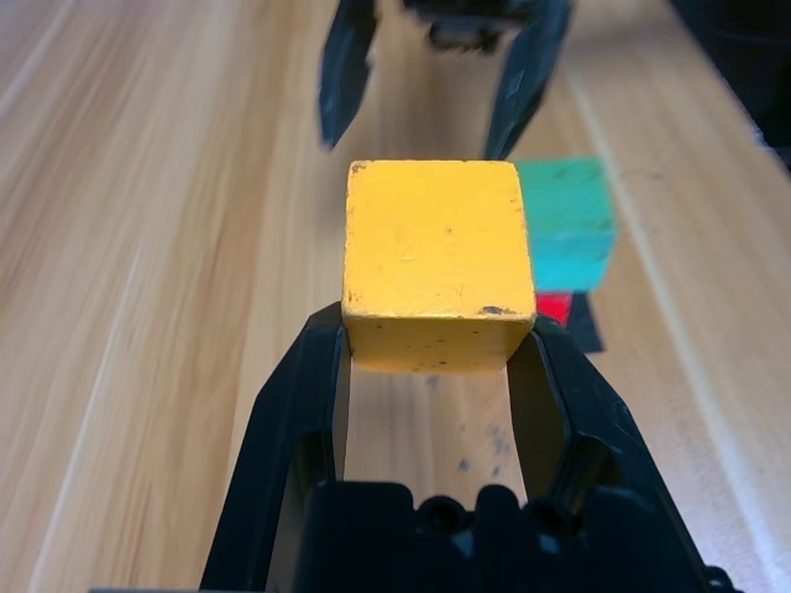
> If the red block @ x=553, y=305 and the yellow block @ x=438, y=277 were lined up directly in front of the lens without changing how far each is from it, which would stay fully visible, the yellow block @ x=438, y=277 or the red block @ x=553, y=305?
the yellow block
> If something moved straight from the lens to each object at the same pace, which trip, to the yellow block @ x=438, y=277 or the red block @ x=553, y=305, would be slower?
the red block
